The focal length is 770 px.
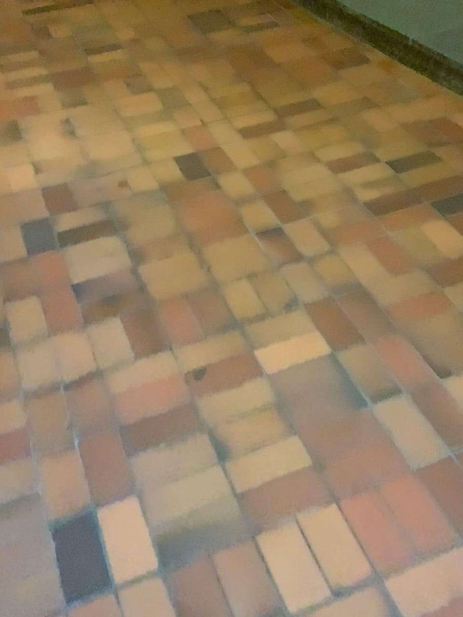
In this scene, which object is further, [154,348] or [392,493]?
[154,348]

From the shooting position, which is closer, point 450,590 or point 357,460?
point 450,590

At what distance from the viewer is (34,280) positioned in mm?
2441

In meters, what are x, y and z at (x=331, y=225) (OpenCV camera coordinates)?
(0.33, -0.28, 2.54)

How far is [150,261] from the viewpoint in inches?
97.1

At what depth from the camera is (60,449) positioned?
193cm

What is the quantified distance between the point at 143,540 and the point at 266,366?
572 mm

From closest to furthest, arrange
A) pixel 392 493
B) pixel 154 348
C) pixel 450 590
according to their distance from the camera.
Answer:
pixel 450 590, pixel 392 493, pixel 154 348

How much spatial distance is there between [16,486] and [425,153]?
1859mm

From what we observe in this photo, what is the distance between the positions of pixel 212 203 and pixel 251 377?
2.76 feet

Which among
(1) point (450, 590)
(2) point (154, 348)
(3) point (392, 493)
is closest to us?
(1) point (450, 590)

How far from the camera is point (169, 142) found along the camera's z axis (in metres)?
3.04

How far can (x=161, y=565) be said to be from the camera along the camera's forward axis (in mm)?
1688

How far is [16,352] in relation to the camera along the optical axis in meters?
2.20

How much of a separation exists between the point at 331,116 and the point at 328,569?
198 cm

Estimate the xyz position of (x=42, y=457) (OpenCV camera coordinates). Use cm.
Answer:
(-46, 36, 192)

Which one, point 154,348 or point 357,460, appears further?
point 154,348

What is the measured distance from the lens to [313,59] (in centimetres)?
354

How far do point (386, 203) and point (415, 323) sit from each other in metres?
0.60

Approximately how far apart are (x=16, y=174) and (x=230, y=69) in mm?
1168

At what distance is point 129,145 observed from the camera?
9.97ft

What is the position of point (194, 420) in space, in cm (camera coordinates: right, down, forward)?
(-9, 28, 197)

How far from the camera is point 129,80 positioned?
350 centimetres
